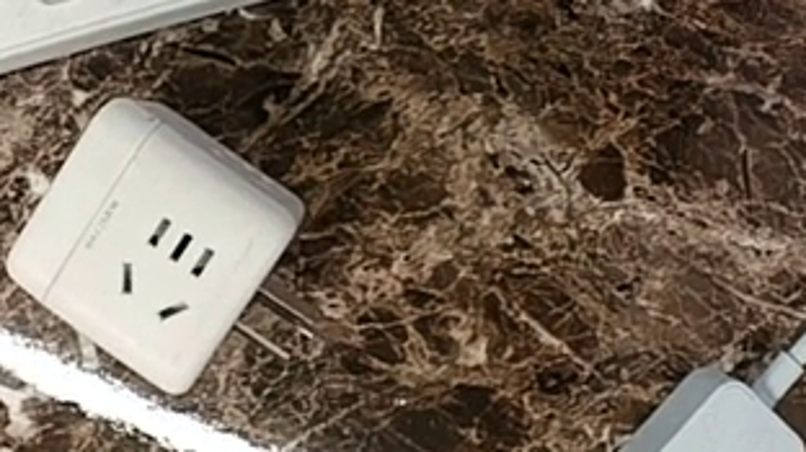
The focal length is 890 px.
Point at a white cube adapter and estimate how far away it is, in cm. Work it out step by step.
Position in the image: (151, 238)
Opposite edges: (57, 175), (246, 305)
Apparent size = √((246 − 57)² + (305 − 175)²) = 229 px
Physical size ≈ 5.7 cm
Depth = focal length × physical size / apparent size = 890 × 5.7 / 229 = 22.2 cm
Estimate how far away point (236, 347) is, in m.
0.264
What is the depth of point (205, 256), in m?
0.208
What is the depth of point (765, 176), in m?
0.273
